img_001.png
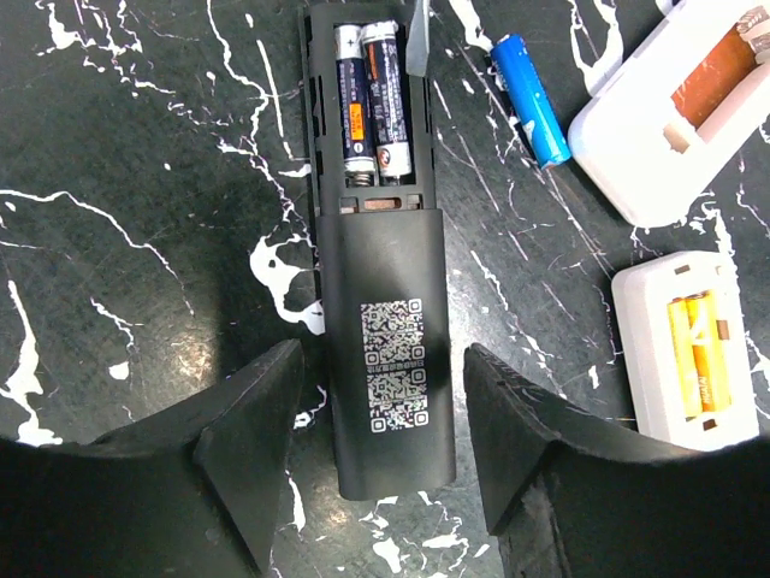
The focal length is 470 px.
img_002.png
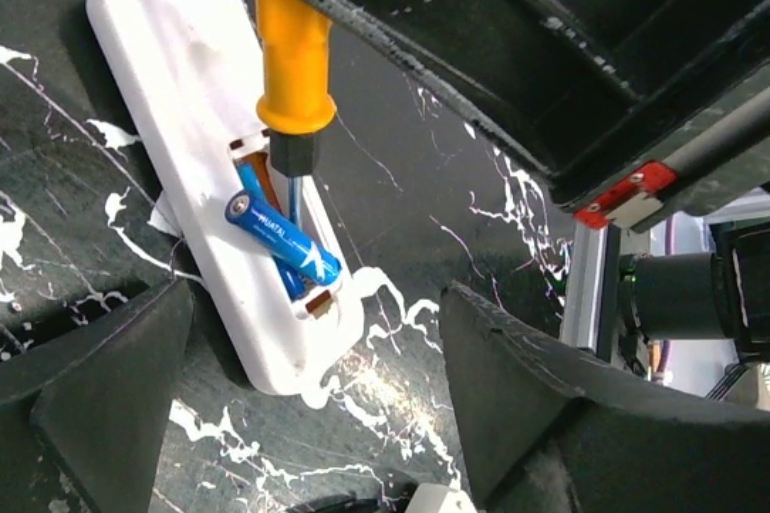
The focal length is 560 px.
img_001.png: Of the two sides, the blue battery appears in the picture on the right.
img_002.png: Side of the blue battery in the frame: left.
